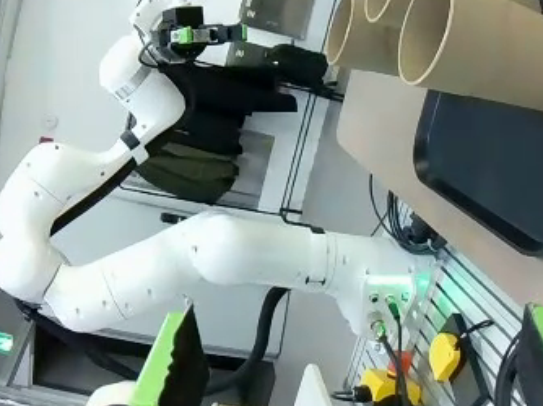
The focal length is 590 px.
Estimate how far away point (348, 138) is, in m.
1.071
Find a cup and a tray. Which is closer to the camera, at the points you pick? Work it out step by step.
Cup: at (470, 41), depth ~ 38.2 cm
Tray: at (514, 166), depth ~ 55.4 cm
Comparison: 38.2 < 55.4
Answer: cup
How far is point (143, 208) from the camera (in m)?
4.253
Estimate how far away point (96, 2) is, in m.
4.002
